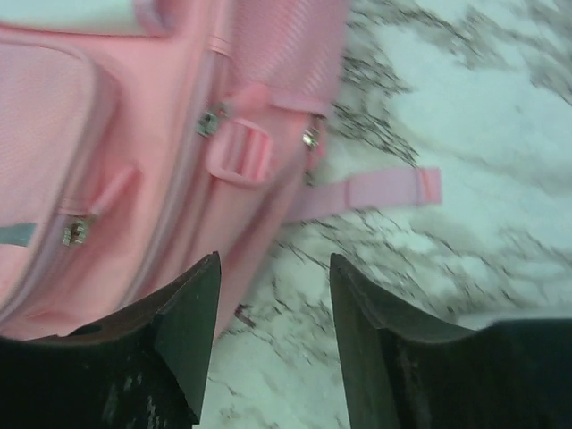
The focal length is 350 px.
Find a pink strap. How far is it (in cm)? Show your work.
Position in the image: (366, 189)
Endpoints: (360, 173), (364, 208)
Span in pixels = √((364 - 360)² + (208 - 173)²) = 35 px
True span ≈ 2.6 cm
Distance = focal length · true span / span in pixels = 350 · 2.6 / 35 = 26.0 cm
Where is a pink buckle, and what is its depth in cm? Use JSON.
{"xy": [240, 151], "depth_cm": 17.9}
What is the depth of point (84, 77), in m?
0.155
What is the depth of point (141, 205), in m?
0.161
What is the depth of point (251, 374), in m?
0.265
